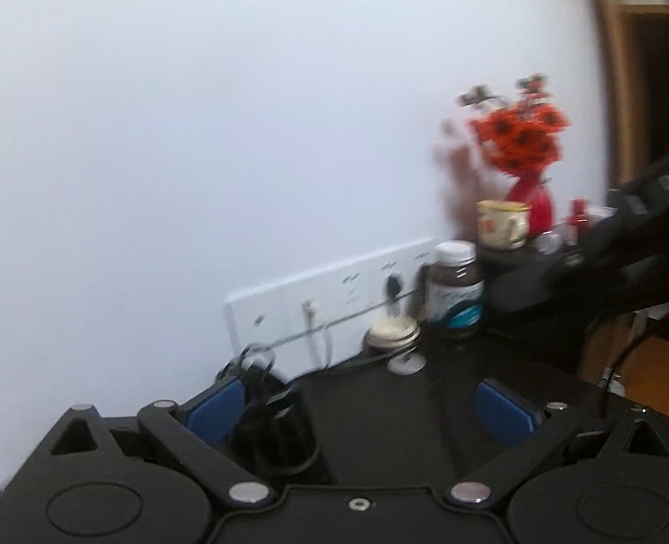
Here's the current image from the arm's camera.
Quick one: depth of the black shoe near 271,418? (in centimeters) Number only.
32.8

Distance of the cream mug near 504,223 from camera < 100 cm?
yep

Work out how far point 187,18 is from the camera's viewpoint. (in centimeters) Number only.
40.9

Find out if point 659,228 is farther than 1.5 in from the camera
yep

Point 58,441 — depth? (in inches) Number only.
2.7

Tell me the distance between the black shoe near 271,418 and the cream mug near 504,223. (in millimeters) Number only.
508

